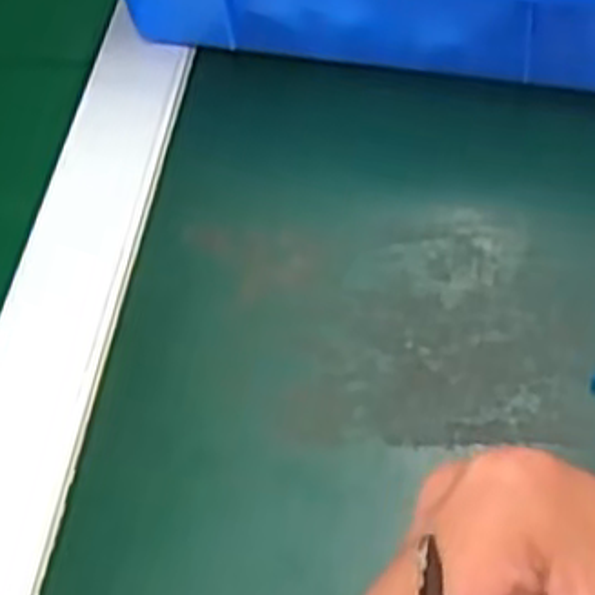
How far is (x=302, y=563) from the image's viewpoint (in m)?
0.345

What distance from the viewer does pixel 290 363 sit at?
0.390 metres

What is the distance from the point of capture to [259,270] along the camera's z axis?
16.61 inches

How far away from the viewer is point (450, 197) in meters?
0.439

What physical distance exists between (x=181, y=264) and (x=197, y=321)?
30 mm

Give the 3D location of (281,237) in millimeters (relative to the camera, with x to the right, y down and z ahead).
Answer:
(-6, -22, 436)

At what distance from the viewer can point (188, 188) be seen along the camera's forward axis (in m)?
0.453

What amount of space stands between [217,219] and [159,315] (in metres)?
0.050

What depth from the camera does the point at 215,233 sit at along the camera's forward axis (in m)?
0.438

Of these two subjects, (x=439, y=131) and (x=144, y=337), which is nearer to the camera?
(x=144, y=337)

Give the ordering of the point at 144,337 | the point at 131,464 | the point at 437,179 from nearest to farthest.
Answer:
the point at 131,464 < the point at 144,337 < the point at 437,179

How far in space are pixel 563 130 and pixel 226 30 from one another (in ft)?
0.481

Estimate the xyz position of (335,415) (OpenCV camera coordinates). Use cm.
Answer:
(1.3, 3.8, 37.7)

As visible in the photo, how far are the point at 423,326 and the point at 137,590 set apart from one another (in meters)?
0.128

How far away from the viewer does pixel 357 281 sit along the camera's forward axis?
0.415 metres

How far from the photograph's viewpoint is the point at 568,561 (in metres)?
0.227

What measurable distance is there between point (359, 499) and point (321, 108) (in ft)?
0.626

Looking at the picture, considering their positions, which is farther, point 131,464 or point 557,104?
point 557,104

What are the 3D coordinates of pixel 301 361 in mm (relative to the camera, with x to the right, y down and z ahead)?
(1, 21, 390)

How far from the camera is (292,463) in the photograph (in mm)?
366

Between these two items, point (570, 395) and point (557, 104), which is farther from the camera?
point (557, 104)

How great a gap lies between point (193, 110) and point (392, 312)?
0.140 m

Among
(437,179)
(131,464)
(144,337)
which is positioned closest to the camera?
(131,464)
